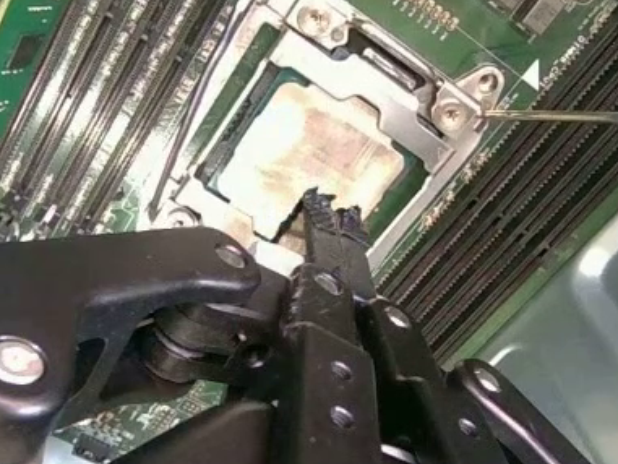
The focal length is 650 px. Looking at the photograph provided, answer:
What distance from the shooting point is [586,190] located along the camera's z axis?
0.661 ft

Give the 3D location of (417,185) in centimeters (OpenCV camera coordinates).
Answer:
(3.2, -1.3, 19.3)

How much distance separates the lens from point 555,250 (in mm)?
210

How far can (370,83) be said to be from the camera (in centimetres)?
17.7

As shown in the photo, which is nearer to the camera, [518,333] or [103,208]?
[103,208]

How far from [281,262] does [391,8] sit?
0.08 meters

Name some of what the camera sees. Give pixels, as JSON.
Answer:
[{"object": "thin wire lever", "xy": [612, 116]}]

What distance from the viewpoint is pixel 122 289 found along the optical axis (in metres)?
0.09

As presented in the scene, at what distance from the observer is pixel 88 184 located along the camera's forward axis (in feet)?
0.62

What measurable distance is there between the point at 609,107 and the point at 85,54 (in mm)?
147

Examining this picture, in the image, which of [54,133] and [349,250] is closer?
[349,250]

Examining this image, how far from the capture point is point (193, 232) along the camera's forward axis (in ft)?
0.38

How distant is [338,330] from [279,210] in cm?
8.5

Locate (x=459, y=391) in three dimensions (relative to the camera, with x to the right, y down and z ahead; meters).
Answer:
(0.027, 0.029, 0.116)

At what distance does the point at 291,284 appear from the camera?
12.5 centimetres

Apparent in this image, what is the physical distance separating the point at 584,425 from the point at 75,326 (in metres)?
0.15

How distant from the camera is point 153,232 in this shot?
0.354 feet

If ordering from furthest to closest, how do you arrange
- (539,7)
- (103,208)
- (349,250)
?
(103,208) > (539,7) > (349,250)
